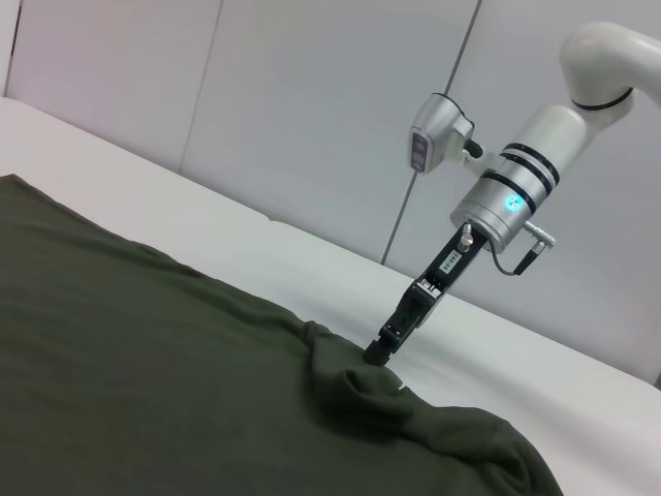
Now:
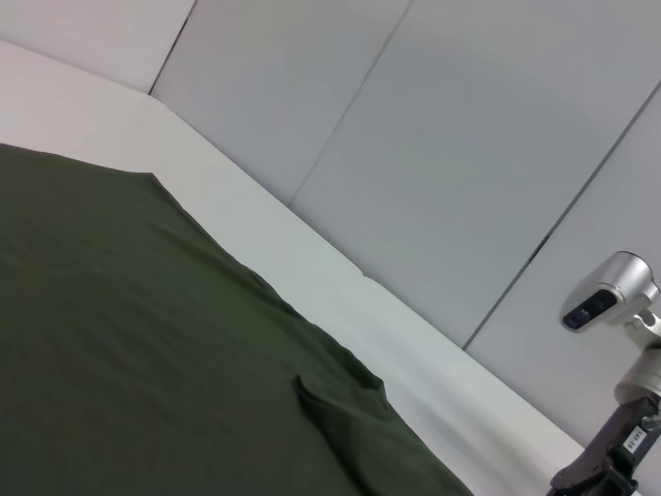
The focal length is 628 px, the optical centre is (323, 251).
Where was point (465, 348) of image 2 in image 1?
[383, 261]
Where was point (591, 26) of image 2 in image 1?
out of view
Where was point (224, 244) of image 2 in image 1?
[110, 225]
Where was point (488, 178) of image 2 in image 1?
[359, 91]
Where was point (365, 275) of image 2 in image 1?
[271, 219]
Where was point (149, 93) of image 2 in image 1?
[4, 95]
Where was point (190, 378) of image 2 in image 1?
[84, 362]
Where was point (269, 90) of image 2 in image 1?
[123, 59]
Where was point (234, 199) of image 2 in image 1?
[116, 179]
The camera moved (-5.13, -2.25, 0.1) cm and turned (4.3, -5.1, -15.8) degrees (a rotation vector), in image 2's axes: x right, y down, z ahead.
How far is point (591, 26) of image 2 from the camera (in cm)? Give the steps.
Same point in image 1: out of view, so can't triangulate
Depth by eye ≈ 82.0 cm
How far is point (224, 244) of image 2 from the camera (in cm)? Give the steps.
Same point in image 1: (110, 225)
Lens distortion: small
Without the rotation = (110, 225) rotated by (-4.3, 5.1, 15.8) degrees = (179, 224)
Disparity in x = 179 − 224 = -45 px
Pixels from centre = 179 − 323 = -144 px
Depth = (focal length × move right − pixels from centre × move ahead) / disparity = (628 × (-5.13) − (-144) × 0.1) / (-45) = (-3221.64 − (-14.4)) / (-45) = -3207.24 / (-45) = 71.3 cm
